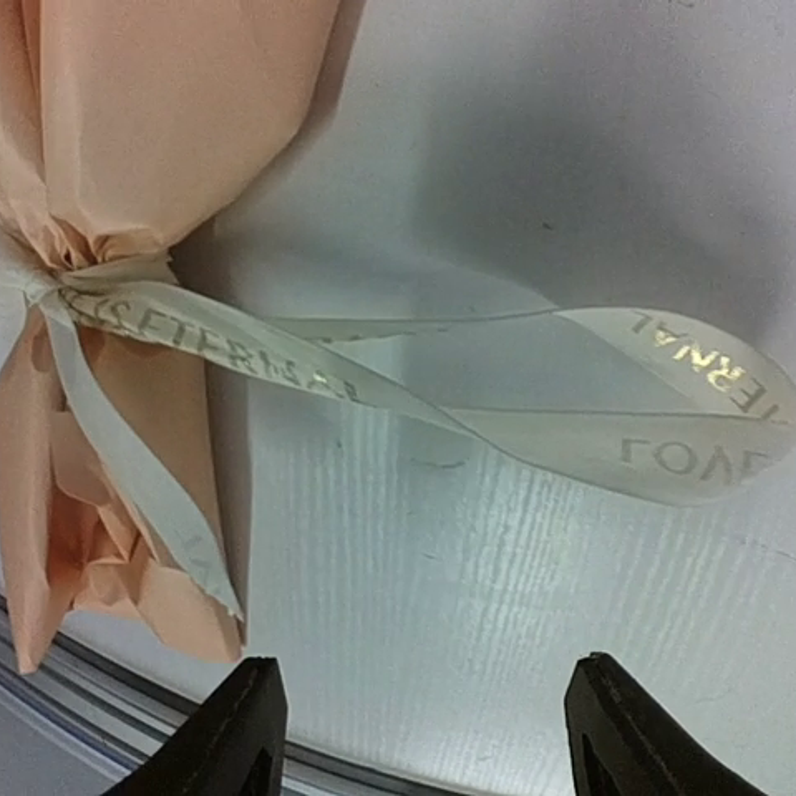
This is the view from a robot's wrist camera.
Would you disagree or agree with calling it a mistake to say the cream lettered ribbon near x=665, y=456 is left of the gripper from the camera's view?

Agree

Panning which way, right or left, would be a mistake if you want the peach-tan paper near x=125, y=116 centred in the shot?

Right

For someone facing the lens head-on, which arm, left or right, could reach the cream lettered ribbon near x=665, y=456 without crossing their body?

Left

